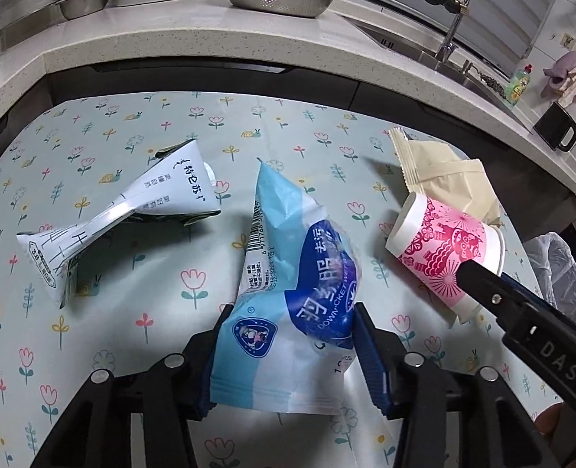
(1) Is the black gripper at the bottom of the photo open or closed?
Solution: Open, with its fingers apart
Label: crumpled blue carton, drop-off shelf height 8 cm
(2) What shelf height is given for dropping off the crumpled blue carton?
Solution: The shelf height given is 8 cm.
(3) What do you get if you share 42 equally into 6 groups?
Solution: Each group gets 7.
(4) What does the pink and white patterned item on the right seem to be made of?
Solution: It seems to be made of thin card or paper.
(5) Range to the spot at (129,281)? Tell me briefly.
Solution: 14.0 centimetres, roughly.
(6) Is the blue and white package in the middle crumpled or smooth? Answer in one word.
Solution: Crumpled
